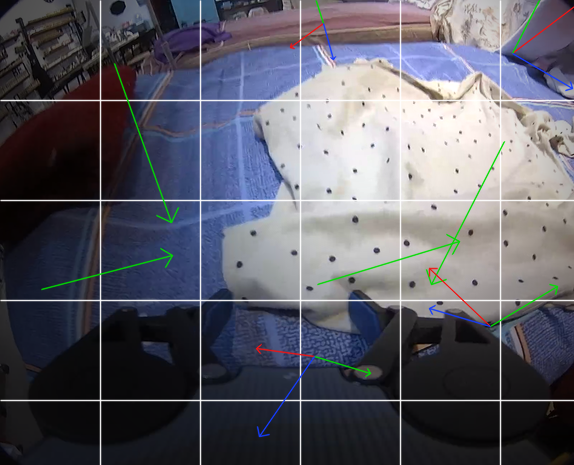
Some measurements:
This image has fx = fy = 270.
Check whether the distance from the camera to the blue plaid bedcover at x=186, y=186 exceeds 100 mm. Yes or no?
yes
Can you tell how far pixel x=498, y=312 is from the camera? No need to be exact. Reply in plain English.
122 mm, roughly.
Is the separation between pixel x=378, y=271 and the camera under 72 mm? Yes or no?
no
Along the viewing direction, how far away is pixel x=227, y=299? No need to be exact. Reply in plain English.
I'd say 127 mm.
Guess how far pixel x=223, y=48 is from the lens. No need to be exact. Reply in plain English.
Approximately 711 mm.
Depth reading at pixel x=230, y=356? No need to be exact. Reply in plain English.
It's about 152 mm away.
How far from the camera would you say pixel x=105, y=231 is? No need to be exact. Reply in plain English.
About 205 mm.
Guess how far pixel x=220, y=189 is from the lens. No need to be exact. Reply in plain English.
It's 254 mm away.
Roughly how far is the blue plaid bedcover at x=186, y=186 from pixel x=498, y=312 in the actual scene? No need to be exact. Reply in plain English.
They're about 293 mm apart.
